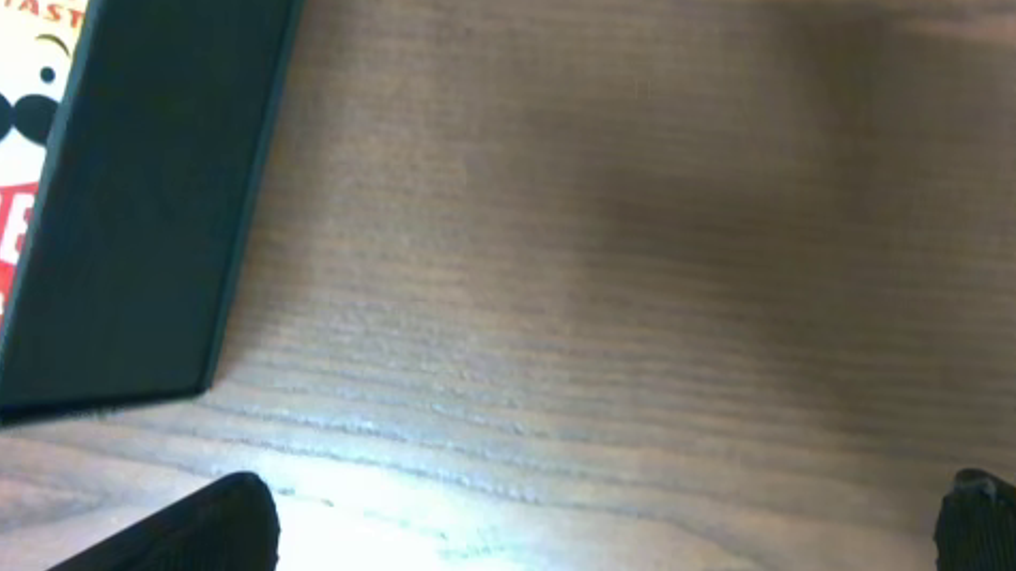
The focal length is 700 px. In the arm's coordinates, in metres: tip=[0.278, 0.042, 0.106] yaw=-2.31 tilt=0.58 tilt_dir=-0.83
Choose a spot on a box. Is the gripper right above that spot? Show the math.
Box: at (159, 137)
Spot straight below the gripper: (574, 444)
Error right in the image ~ -0.105 m
Error up in the image ~ 0.078 m
Image right, in the arm's axes = (cos(yaw), sin(yaw)) = (cos(-2.31), sin(-2.31)) = (-0.674, -0.739)
Image up, in the arm's axes = (-sin(yaw), cos(yaw)) = (0.739, -0.674)
Move = error right * image right + error up * image up = -0.105 * (-0.674, -0.739) + 0.078 * (0.739, -0.674) = (0.128, 0.025) m
New position = tip + move = (0.278, 0.042) + (0.128, 0.025) = (0.406, 0.067) m
Length of the move = sqrt(0.128**2 + 0.025**2) = 0.130 m
Lined up (within 0.02 m)? 0.130 >= 0.02, so no
